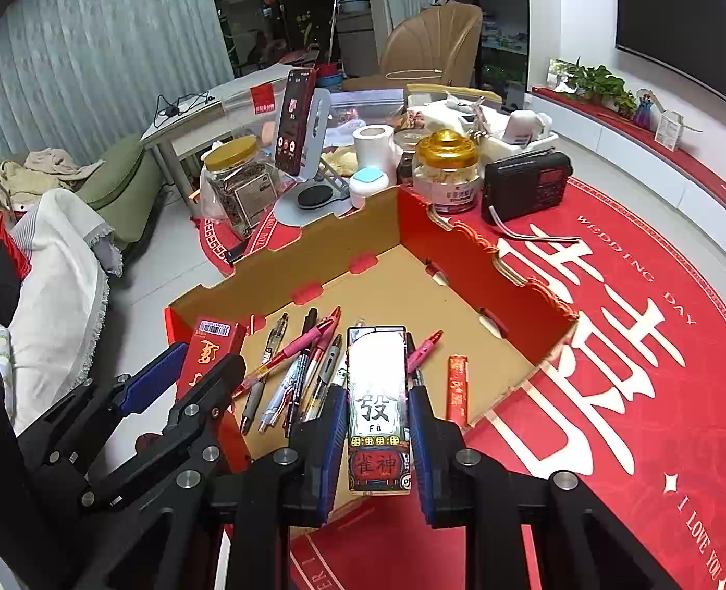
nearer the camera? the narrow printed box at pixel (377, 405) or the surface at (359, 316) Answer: The narrow printed box at pixel (377, 405).
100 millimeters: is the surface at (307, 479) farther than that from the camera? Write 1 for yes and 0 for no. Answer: 0
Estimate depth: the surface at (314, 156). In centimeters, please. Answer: 40.1 centimeters.
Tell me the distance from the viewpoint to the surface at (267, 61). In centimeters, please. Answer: 306.8 centimeters.
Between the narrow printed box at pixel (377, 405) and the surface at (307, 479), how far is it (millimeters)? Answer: 48 millimeters.
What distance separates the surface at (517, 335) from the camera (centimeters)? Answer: 28.2 centimeters.
